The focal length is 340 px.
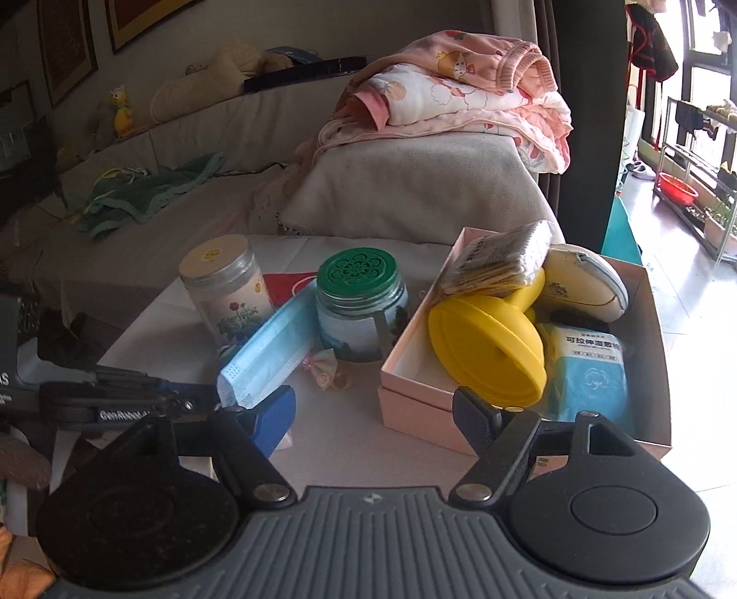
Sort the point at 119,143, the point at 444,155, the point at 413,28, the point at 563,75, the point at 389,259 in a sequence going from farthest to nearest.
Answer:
the point at 119,143 > the point at 413,28 > the point at 563,75 > the point at 444,155 > the point at 389,259

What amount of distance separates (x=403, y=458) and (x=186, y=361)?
249 mm

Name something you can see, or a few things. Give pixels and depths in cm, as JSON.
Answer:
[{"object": "blue cotton pack", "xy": [592, 373], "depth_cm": 20.6}, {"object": "pink box", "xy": [415, 401], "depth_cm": 20.9}, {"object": "yellow funnel", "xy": [488, 350], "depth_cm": 21.8}, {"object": "cream pouch", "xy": [585, 286], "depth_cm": 23.2}]

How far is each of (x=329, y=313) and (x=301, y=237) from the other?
257 millimetres

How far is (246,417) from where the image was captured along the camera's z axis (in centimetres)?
9.1

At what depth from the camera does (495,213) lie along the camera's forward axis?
0.351 metres

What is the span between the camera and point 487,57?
0.325 m

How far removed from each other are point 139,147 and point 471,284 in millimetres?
1569

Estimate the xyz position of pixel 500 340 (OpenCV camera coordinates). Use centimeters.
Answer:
(7.9, 1.9, 20.3)

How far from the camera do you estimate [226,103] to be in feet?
3.099

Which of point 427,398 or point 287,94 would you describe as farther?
point 287,94

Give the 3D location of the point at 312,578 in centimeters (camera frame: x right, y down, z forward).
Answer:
(-0.9, 3.9, 3.8)

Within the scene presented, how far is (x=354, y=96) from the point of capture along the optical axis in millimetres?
358

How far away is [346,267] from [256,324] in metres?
0.107

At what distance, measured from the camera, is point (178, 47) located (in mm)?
974

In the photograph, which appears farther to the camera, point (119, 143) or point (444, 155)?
point (119, 143)

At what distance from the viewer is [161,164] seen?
1.154m

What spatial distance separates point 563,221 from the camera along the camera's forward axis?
2.841 feet
